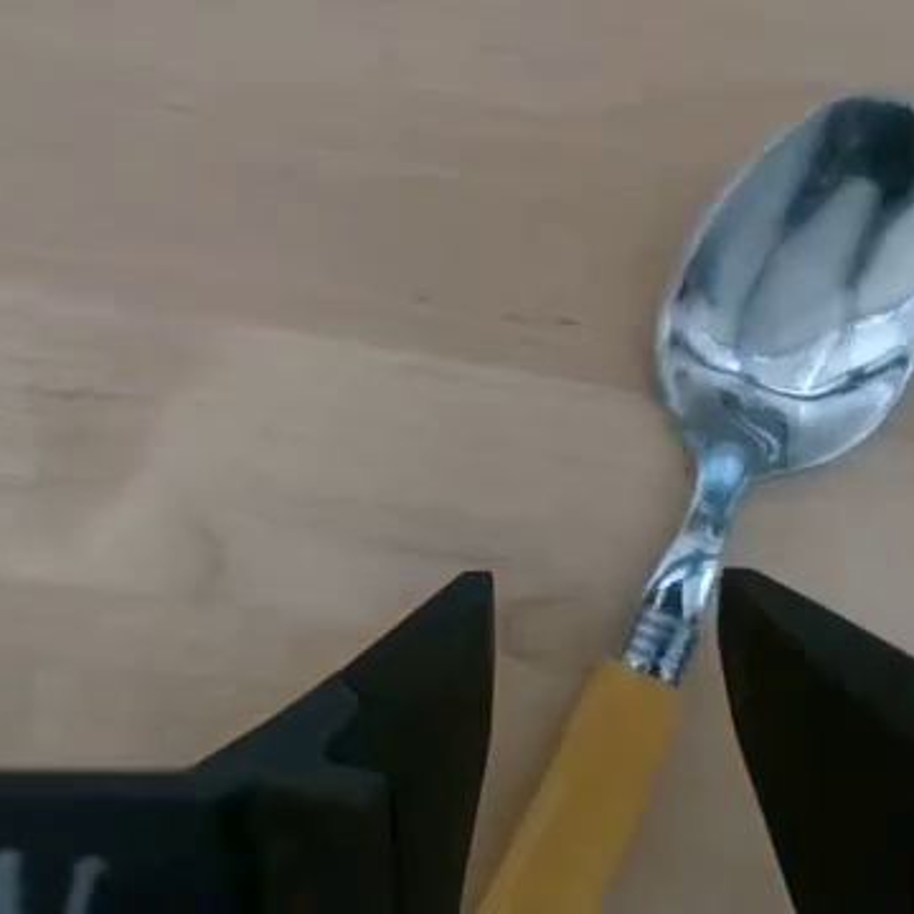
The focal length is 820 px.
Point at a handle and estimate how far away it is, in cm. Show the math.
Pixel: (597, 747)
Edges: (542, 783), (635, 829)
Size in the image = √((635 − 542)² + (829 − 783)²) = 104 px
Actual size ≈ 1.4 cm
Distance = focal length × actual size ÷ size in the image = 820 × 1.4 ÷ 104 = 11.0 cm
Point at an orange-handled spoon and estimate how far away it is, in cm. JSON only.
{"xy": [775, 305], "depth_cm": 11.4}
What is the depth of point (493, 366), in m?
0.12
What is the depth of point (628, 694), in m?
0.11
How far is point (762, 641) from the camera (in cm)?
8.9
